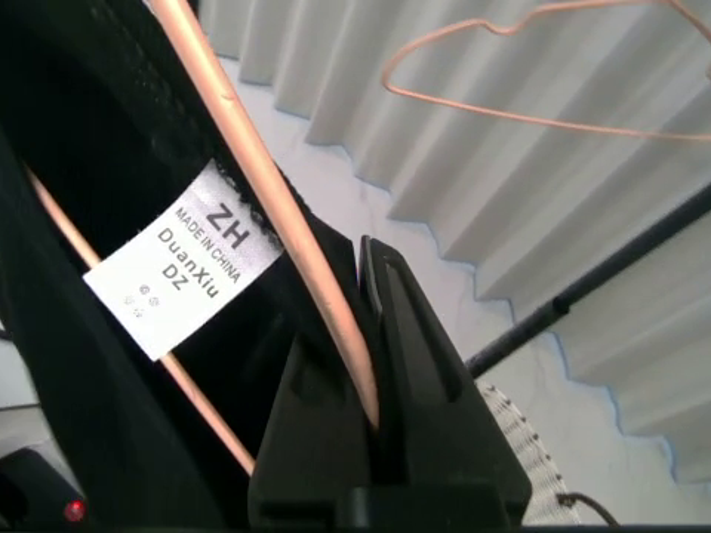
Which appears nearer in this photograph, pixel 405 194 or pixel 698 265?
pixel 698 265

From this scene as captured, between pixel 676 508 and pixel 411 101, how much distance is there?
1.345 meters

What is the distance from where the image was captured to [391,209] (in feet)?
5.173

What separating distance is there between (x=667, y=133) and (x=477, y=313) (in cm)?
69.4

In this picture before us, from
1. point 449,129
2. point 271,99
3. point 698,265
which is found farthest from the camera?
point 271,99

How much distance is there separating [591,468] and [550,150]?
2.842ft

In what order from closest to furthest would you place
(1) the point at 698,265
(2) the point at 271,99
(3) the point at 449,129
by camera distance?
1. (1) the point at 698,265
2. (3) the point at 449,129
3. (2) the point at 271,99

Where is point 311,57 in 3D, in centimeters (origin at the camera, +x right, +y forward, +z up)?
(-14.0, 149.9, 66.1)

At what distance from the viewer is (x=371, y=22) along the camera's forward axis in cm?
132.3

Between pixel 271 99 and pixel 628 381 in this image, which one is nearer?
pixel 628 381

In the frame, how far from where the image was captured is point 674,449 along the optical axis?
4.692 ft

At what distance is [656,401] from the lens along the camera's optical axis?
134.7cm

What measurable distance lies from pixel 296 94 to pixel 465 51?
61.6cm

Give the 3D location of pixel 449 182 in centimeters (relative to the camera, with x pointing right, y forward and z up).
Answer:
(28.2, 148.4, 25.5)

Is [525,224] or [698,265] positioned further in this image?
[525,224]

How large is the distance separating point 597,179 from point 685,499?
95.6 centimetres

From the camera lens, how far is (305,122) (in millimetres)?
1690

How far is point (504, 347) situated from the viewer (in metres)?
0.659

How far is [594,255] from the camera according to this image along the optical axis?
1.260 m

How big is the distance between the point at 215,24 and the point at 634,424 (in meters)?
1.837

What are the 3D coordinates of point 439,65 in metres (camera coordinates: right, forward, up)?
(0.220, 1.293, 0.536)

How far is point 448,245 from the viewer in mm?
1531

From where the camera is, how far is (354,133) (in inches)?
63.57
